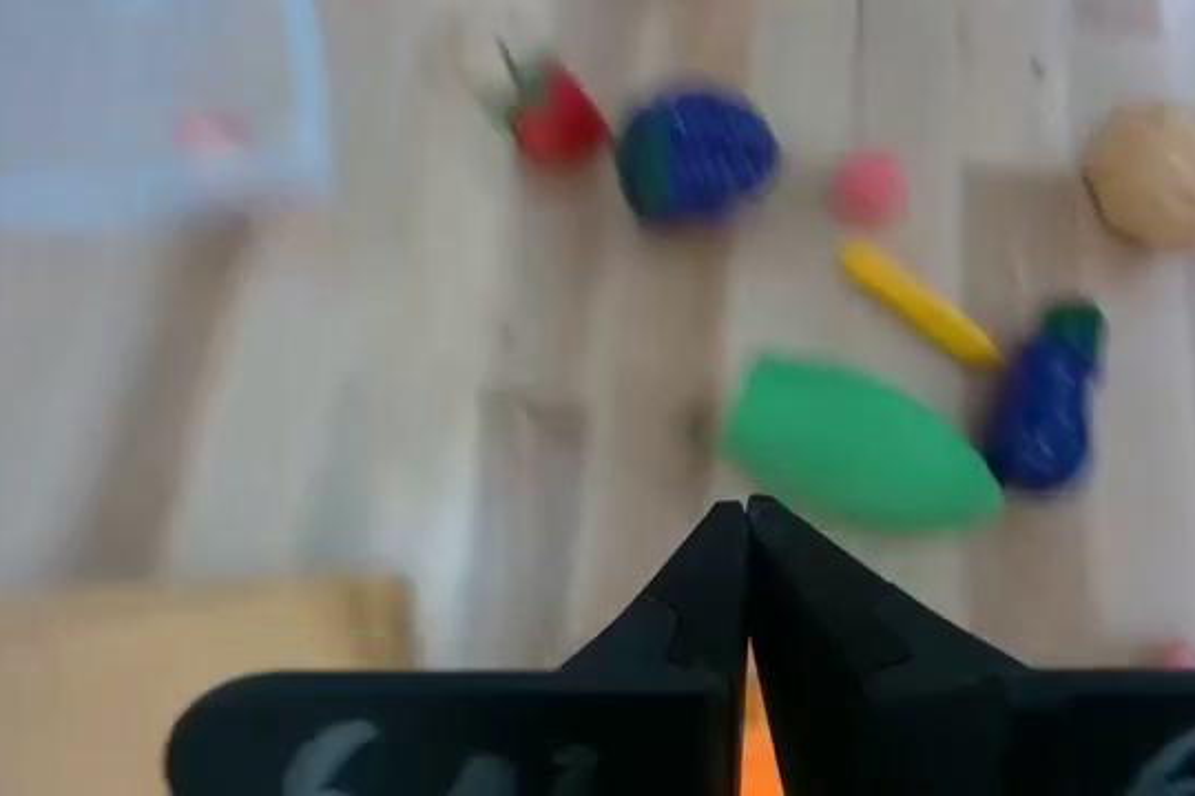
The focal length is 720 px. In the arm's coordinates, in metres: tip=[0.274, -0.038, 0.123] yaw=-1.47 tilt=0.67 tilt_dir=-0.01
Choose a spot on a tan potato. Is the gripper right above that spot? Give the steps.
Tan potato: at (1167, 175)
Going straight down, the gripper lands at: (673, 589)
Error right in the image ≈ 0.172 m
Error up in the image ≈ 0.139 m
Image right, in the arm's axes = (cos(yaw), sin(yaw)) = (cos(-1.47), sin(-1.47)) = (0.101, -0.995)
Image up, in the arm's axes = (-sin(yaw), cos(yaw)) = (0.995, 0.101)
Move = error right · image right + error up · image up = 0.172 · (0.101, -0.995) + 0.139 · (0.995, 0.101) = (0.156, -0.157) m
New position = tip + move = (0.274, -0.038) + (0.156, -0.157) = (0.430, -0.195) m
Distance to move = √(0.156² + (-0.157)²) = 0.221 m
Lined up (within 0.02 m)? 0.221 ≥ 0.02, so no
